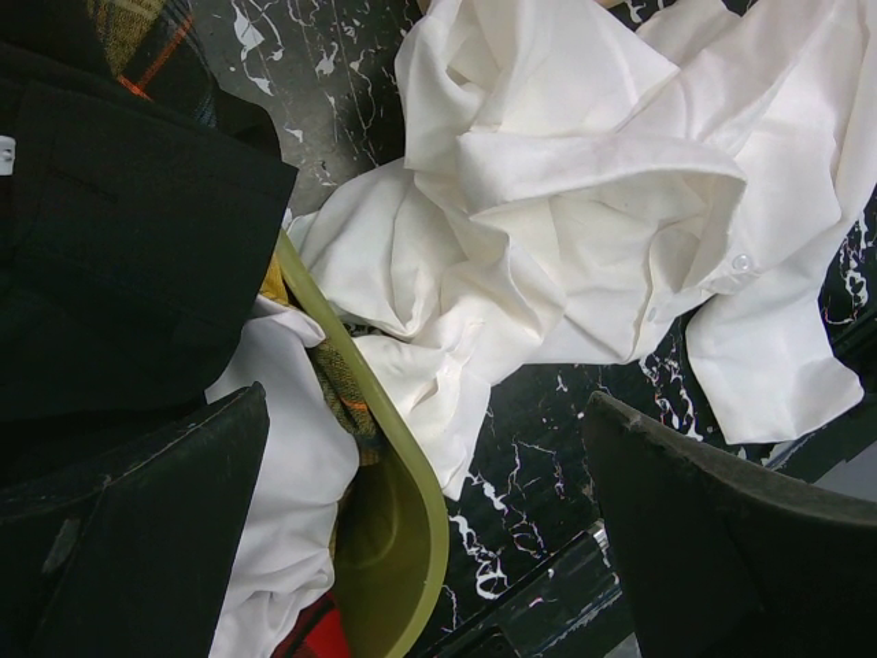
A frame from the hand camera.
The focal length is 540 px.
fingertip plane to the white shirt at 574,206:
22.6 cm
L/R of the white shirt at 574,206 w.r.t. gripper:
right
remaining stroke from fingertips to the black garment at 124,247:
3.6 cm
left or right from the jaws to the black garment at 124,247:
left
the green basket at 411,521 from gripper fingertips:
11.3 cm
